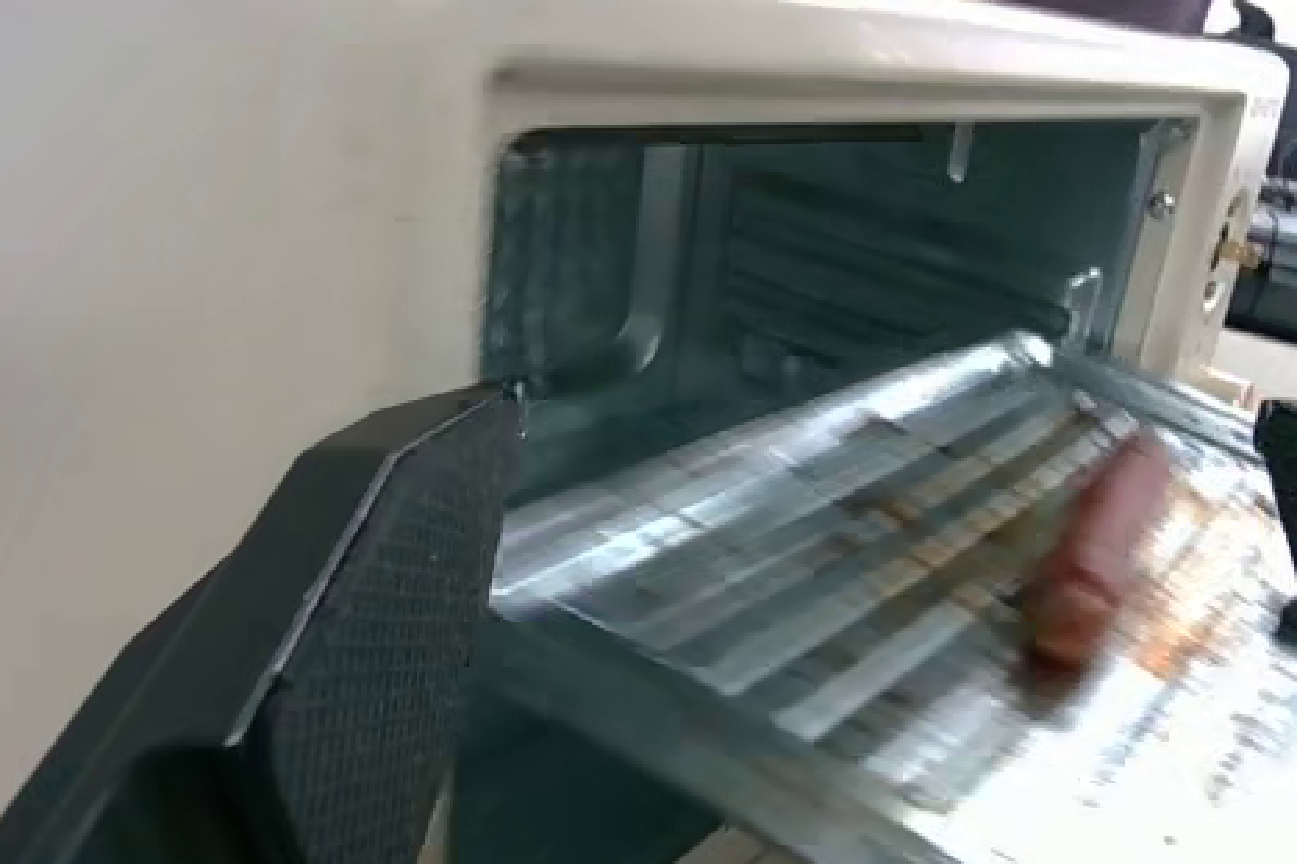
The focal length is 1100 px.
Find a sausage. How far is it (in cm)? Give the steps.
Pixel: (1087, 576)
Endpoints: (1065, 531), (1137, 568)
Size in the image = √((1137 - 1065)² + (568 - 531)²) = 81 px
Physical size ≈ 1.8 cm
Distance from the camera = focal length · physical size / size in the image = 1100 · 1.8 / 81 = 24.4 cm
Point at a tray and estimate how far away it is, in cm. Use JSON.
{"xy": [773, 612], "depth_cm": 19.8}
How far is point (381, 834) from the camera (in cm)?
7.1
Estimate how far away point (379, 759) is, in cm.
7.1
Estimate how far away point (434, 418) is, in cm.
8.9
